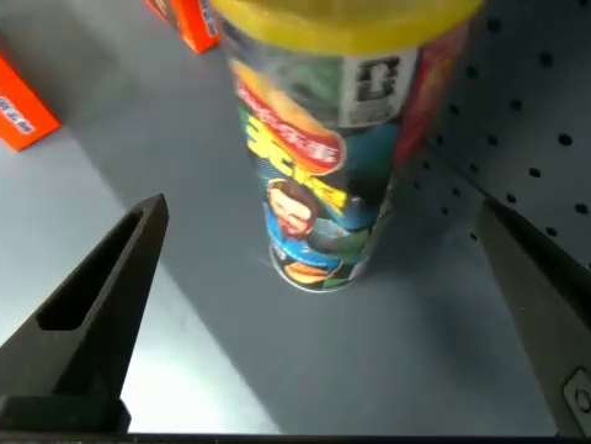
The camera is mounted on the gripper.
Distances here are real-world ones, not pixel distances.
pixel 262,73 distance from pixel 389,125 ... 3.8 cm
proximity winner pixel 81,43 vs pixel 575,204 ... pixel 575,204
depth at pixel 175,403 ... 25.1 cm
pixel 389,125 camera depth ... 11.5 cm
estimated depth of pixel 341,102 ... 10.4 cm
